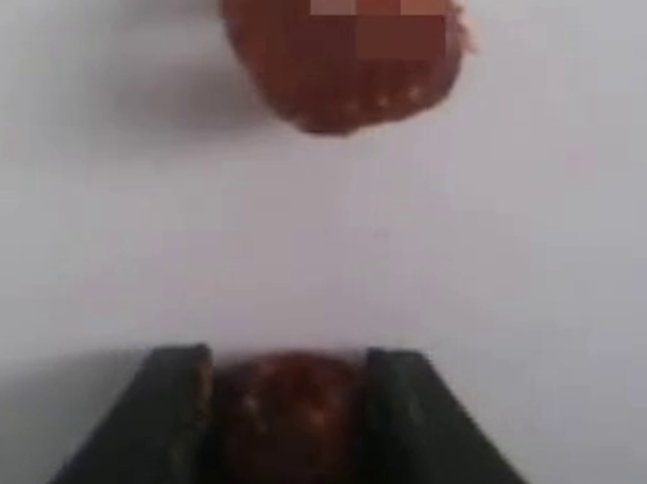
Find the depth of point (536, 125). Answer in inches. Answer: 5 inches
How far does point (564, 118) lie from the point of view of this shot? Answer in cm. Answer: 12 centimeters
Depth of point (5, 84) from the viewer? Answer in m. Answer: 0.11 meters
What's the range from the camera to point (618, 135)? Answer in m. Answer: 0.12 meters
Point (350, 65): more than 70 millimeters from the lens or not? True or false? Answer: true
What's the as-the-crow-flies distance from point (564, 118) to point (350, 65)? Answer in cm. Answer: 3 centimeters
